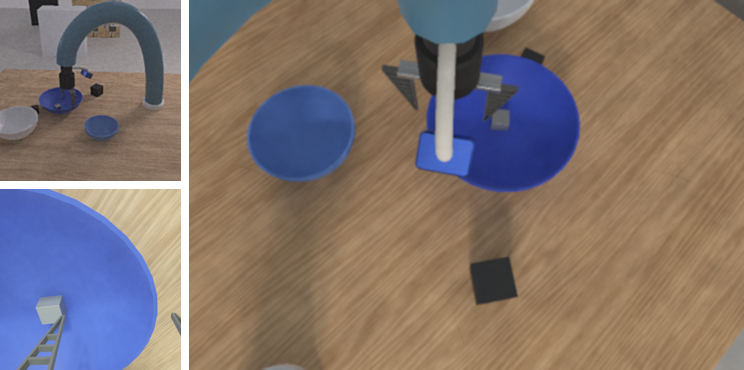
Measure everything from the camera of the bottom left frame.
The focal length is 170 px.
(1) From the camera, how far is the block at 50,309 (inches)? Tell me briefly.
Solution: The block at 50,309 is at a depth of 6.5 in.
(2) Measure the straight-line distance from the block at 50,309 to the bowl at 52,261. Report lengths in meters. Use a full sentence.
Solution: In the real scene, the block at 50,309 and the bowl at 52,261 are separated by 0.044 m, point to point.
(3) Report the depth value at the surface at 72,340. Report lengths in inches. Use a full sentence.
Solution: The surface at 72,340 has a depth from the camera of 7.6 in.
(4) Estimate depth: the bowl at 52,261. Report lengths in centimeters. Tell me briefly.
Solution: The bowl at 52,261 sits 15.8 cm from the camera.
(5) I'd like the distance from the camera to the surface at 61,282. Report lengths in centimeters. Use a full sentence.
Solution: From the viewpoint of this photo, the surface at 61,282 is 16.9 cm away.
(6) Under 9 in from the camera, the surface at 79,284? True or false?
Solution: true
